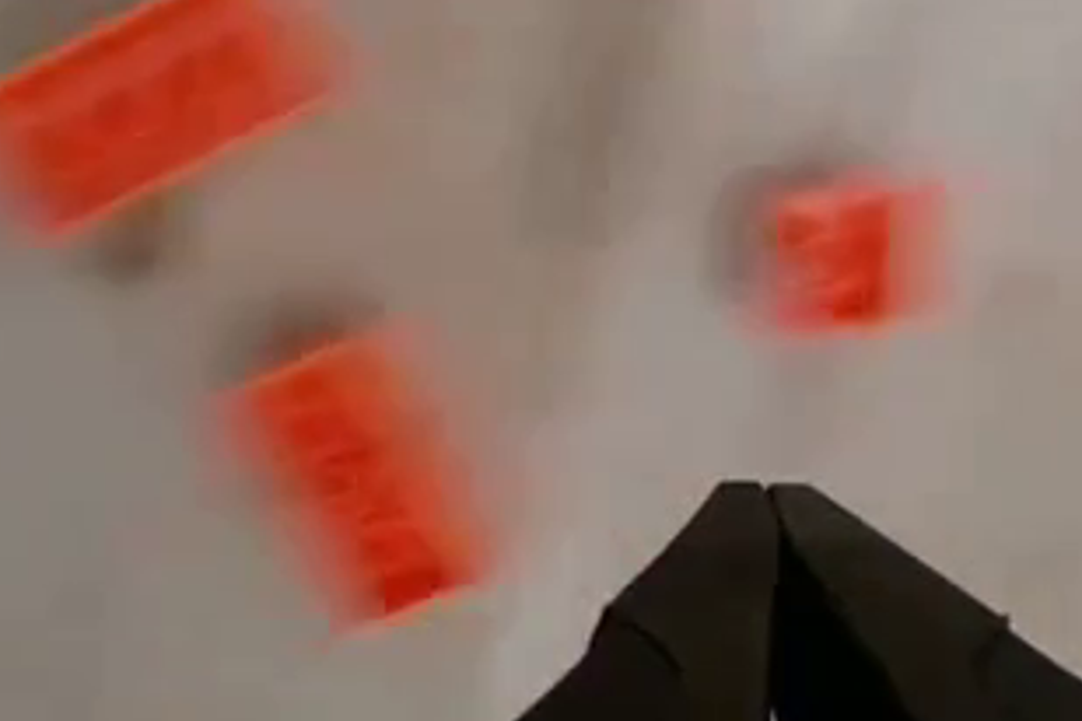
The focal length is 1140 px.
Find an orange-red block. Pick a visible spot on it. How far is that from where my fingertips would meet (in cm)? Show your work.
Where the fingertips would meet: at (783, 517), depth ~ 10.9 cm
Orange-red block: at (194, 71), depth ~ 23.1 cm
Ahead = object depth - fingertip depth = 23.1 - 10.9 = 12.2 cm
Right of the fingertips ~ -10.8 cm
Down from the fingertips ~ -7.0 cm
Total distance = sqrt(ahead**2 + right**2 + down**2) = sqrt(12.2**2 + (-10.8)**2 + (-7.0)**2) = 17.7 cm
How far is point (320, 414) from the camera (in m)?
0.258
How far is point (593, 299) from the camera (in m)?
0.264
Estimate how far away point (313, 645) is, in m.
0.282
